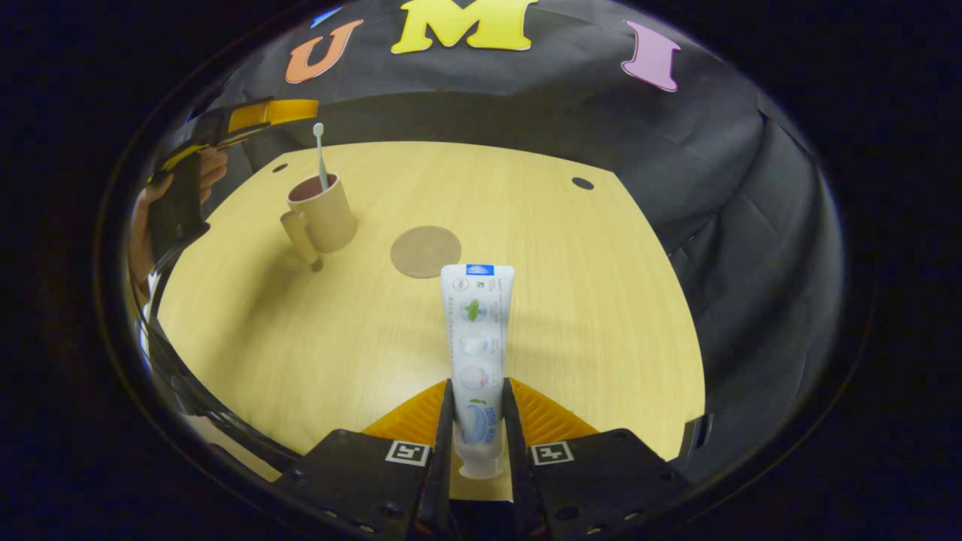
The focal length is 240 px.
Input: Is the round brown coaster at (425, 249) too broad to fit between fingers with a 20 centimetres opening?
Output: no
Input: quick depth q: does the round brown coaster at (425, 249) need to go farther from the cam or closer to the cam to get to the white toothpaste tube?
Output: closer
